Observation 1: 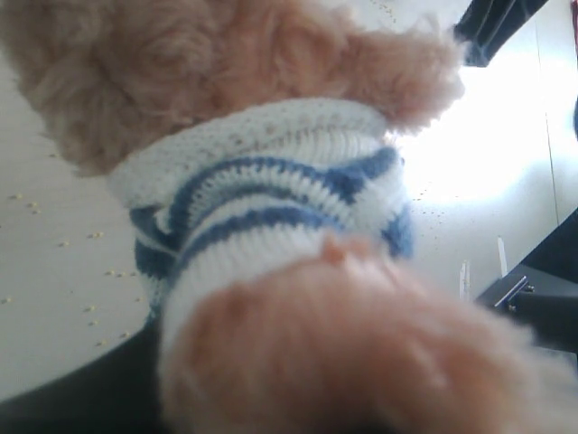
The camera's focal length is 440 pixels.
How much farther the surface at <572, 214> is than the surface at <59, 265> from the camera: 65.2 cm.
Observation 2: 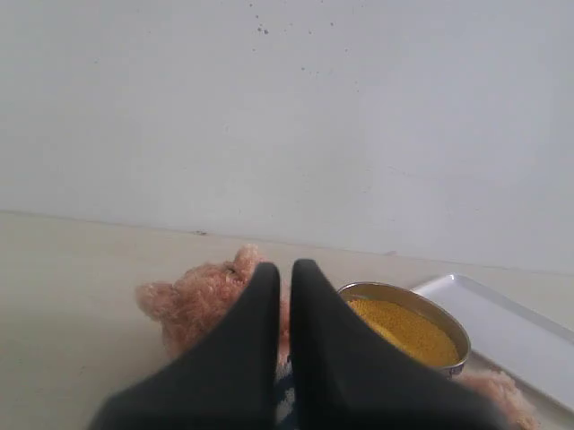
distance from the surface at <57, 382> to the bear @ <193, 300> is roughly 15.4 cm
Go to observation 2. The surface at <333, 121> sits 66.0 cm from the camera.
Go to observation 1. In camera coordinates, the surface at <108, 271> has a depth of 21.2 cm.
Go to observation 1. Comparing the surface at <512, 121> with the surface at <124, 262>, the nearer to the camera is the surface at <124, 262>.
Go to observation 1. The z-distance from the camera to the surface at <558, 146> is 81.5 cm.
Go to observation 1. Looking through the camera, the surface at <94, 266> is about 20.8 cm away.
